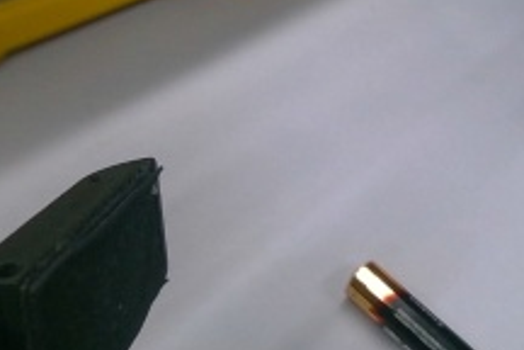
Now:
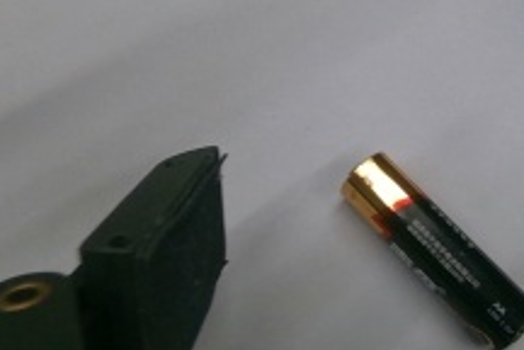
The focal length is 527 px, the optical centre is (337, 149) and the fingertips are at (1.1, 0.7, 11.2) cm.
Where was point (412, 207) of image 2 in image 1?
[398, 300]
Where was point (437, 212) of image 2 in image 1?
[415, 302]
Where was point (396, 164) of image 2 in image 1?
[384, 268]
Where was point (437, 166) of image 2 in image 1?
[419, 268]
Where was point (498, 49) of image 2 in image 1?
[458, 171]
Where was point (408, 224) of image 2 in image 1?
[395, 312]
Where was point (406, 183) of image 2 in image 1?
[392, 283]
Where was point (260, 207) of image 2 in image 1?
[283, 308]
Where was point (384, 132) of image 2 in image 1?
[375, 244]
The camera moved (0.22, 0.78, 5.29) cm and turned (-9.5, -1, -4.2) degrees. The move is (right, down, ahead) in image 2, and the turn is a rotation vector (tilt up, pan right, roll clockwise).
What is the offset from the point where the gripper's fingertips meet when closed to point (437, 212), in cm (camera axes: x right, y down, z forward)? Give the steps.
In image 1: (415, 302)
Lens distortion: small
Without the rotation = (415, 302) rotated by (9.5, 1, 4.2) degrees = (414, 217)
Disparity in x = 414 - 437 = -23 px
Pixels from centre = 414 - 337 = 77 px
Depth = (focal length * move right - pixels from centre * move ahead) / disparity = (527 * 0.22 - 77 * 5.29) / (-23) = (115.94 - 407.33) / (-23) = -291.39 / (-23) = 12.7 cm
Right of the camera = (x - centre x) * depth / focal length = (437 - 337) * 12.7 / 527 = 2.4 cm
Down from the camera = (y - centre y) * depth / focal length = (212 - 149) * 12.7 / 527 = 1.5 cm
Offset = (right, down, depth) - fingertips = (2.4, 1.5, 12.7) - (1.1, 0.7, 11.2) = (1.3, 0.8, 1.5) cm
Between the fingers? maybe
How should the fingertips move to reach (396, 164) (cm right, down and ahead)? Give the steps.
In image 1: (384, 268)
Lens distortion: small
Without the rotation = (384, 268) rotated by (9.5, 1, 4.2) degrees = (387, 182)
Disparity in y = 182 - 164 = 18 px
Pixels from centre = 182 - 149 = 33 px
Depth = (focal length * move down - pixels from centre * move ahead) / disparity = (527 * 0.78 - 33 * 5.29) / 18 = (411.06 - 174.57) / 18 = 236.49 / 18 = 13.1 cm
Right of the camera = (x - centre x) * depth / focal length = (396 - 337) * 13.1 / 527 = 1.5 cm
Down from the camera = (y - centre y) * depth / focal length = (164 - 149) * 13.1 / 527 = 0.4 cm
Offset = (right, down, depth) - fingertips = (1.5, 0.4, 13.1) - (1.1, 0.7, 11.2) = (0.4, -0.3, 1.9) cm
Between the fingers? no
